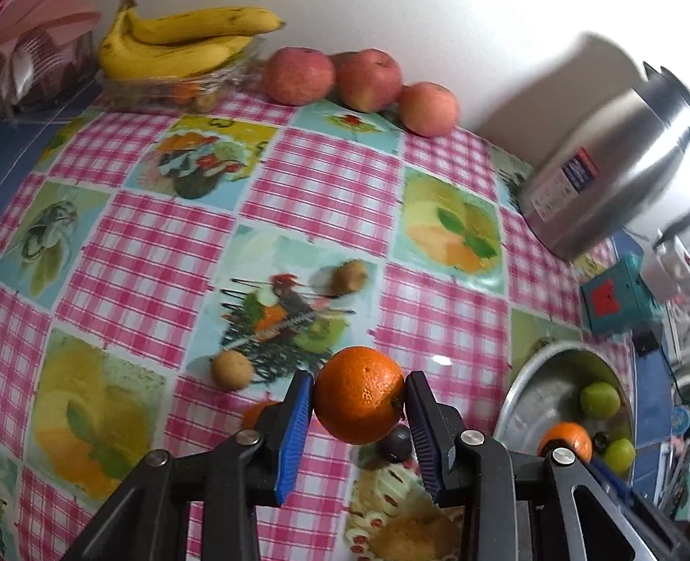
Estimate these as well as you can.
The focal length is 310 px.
The point at column 99, row 361 — depth (mm)?
=> 161mm
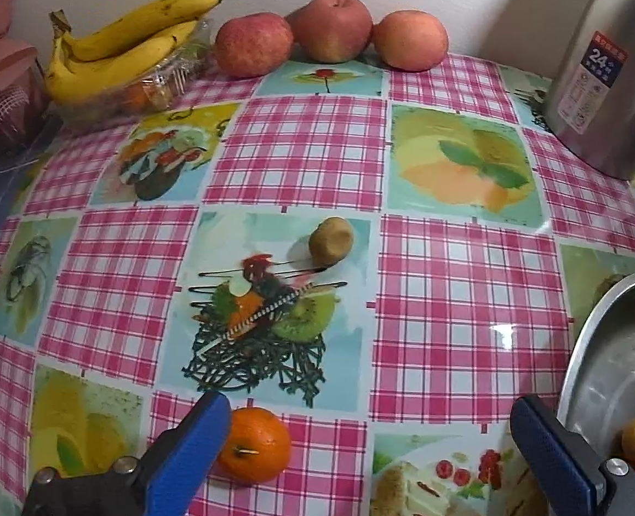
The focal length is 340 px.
The point at column 348, row 35 — depth (mm)?
=> 285mm
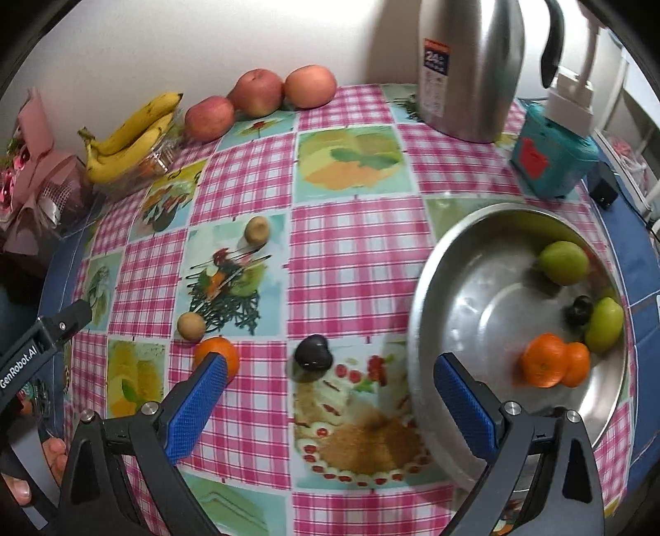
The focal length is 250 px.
The point at column 342, row 142 — depth (mm)?
=> 263mm
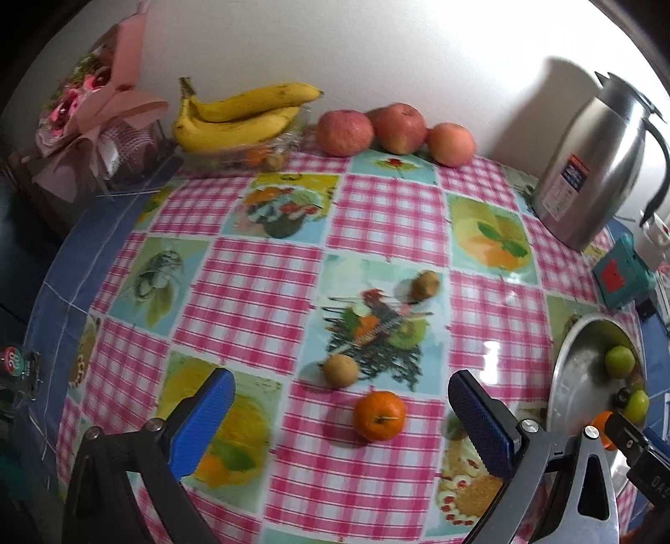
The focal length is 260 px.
The point at column 274, row 188 — depth (mm)?
=> 300mm
